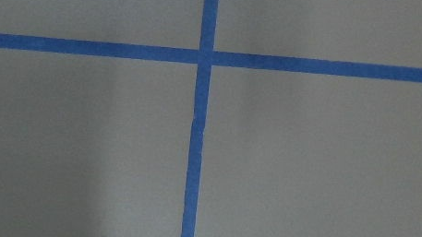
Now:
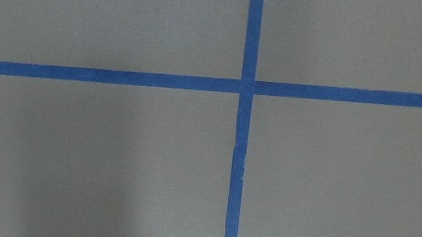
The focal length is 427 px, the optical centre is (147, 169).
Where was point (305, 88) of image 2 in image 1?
[264, 58]
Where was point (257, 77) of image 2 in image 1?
[215, 48]
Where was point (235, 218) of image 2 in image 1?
[194, 193]
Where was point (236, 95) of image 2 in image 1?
[194, 66]
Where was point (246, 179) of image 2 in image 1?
[204, 153]
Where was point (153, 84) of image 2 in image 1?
[108, 54]
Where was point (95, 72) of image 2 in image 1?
[47, 41]
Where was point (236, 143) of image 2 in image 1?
[195, 116]
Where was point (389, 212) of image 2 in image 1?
[348, 186]
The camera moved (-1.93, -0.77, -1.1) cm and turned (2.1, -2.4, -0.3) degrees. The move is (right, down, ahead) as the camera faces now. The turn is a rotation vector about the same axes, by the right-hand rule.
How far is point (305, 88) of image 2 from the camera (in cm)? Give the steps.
In image 1: (264, 58)
Lens distortion: small
With the camera's turn undone = (264, 58) rotated by (-2.1, 2.4, 0.3) degrees = (283, 74)
Parallax in x = 283 - 305 = -22 px
Pixels from centre = 283 - 147 = 136 px
Depth = (focal length * move right - pixels from centre * move ahead) / parallax = (427 * (-1.93) - 136 * (-1.1)) / (-22) = (-824.11 - (-149.6)) / (-22) = -674.51 / (-22) = 30.7 cm
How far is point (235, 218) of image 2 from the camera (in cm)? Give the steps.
In image 1: (194, 193)
Lens distortion: small
With the camera's turn undone = (194, 193) rotated by (-2.1, 2.4, 0.3) degrees = (212, 209)
Parallax in x = 212 - 235 = -23 px
Pixels from centre = 212 - 147 = 65 px
Depth = (focal length * move right - pixels from centre * move ahead) / parallax = (427 * (-1.93) - 65 * (-1.1)) / (-23) = (-824.11 - (-71.5)) / (-23) = -752.61 / (-23) = 32.7 cm
